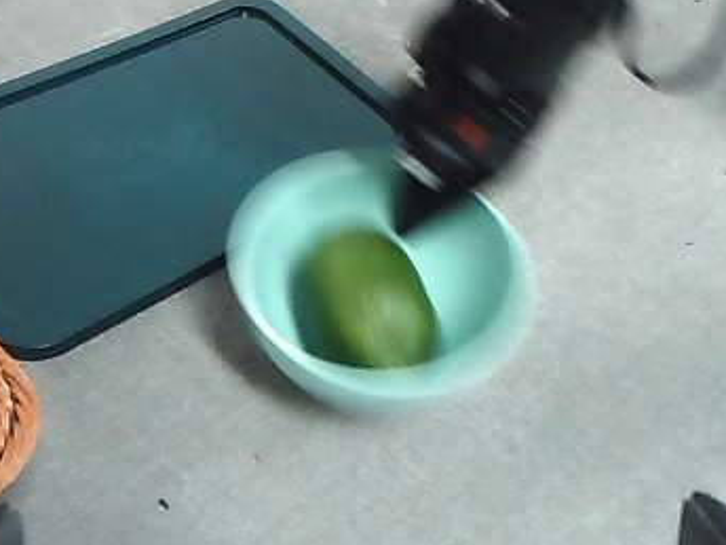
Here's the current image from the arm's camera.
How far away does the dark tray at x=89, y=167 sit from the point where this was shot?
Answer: 486 mm.
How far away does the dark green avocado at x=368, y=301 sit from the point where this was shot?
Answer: 405 mm.
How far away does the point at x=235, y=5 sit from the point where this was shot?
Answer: 588 mm.
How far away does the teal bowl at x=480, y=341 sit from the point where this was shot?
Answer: 408 mm.
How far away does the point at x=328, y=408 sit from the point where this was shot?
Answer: 420 mm.
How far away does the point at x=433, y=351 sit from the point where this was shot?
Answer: 412 mm.
